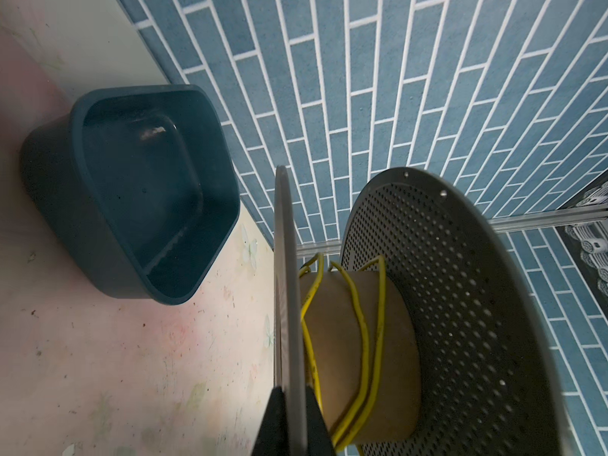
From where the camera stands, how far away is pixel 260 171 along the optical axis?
1.888 feet

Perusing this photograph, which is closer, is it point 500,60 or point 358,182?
point 500,60

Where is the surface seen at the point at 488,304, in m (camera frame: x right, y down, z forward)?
(0.058, 0.023, 0.083)

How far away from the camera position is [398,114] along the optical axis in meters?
0.48

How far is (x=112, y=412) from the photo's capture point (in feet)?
0.67

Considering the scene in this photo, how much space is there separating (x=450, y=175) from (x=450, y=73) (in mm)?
256

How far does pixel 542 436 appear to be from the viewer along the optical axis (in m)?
0.06

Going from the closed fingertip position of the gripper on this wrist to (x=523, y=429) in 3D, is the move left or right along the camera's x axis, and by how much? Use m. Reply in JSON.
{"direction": "right", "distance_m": 0.065}

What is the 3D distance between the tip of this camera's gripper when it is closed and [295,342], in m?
0.04

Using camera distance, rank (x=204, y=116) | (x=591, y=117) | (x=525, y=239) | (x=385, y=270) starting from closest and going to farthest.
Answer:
1. (x=385, y=270)
2. (x=204, y=116)
3. (x=591, y=117)
4. (x=525, y=239)

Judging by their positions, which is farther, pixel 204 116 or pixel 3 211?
pixel 204 116

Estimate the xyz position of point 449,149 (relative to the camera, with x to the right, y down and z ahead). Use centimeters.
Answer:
(29.7, -14.8, 55.7)

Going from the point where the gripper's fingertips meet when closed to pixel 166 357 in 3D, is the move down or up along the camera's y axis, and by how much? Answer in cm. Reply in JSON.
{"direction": "down", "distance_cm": 8.1}

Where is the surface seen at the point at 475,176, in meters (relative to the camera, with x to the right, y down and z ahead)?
(0.398, -0.110, 0.633)

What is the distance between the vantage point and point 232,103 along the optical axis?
44.3 cm

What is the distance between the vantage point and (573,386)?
597 mm

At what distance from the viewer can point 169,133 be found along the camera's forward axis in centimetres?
34.1

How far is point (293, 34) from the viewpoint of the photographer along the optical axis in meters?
0.37

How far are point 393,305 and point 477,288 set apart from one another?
53mm

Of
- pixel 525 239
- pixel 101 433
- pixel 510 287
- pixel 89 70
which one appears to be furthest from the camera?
pixel 525 239

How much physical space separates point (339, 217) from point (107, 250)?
62.4 cm

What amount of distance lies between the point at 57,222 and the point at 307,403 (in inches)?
8.23

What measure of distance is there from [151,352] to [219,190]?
22.6 cm

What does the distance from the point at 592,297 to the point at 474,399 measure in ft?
2.96

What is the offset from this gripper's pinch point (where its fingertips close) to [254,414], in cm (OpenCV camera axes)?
(-9.6, 30.1, 40.7)

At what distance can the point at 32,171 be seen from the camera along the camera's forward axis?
0.531 ft

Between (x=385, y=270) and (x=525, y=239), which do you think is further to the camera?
(x=525, y=239)
